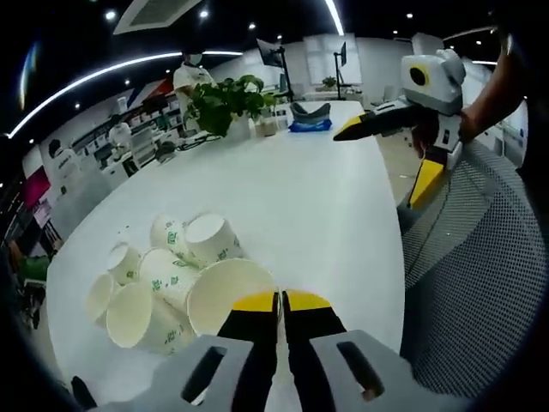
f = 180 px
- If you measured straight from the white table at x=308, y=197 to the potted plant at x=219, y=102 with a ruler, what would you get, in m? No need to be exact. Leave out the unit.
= 0.52
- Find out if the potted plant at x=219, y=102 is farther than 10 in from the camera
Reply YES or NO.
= YES
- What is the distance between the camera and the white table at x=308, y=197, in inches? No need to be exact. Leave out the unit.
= 13
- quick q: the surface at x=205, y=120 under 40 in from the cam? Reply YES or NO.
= YES
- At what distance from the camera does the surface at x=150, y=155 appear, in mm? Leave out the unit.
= 2272
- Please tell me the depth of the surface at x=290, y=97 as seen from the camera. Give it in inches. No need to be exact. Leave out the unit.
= 77
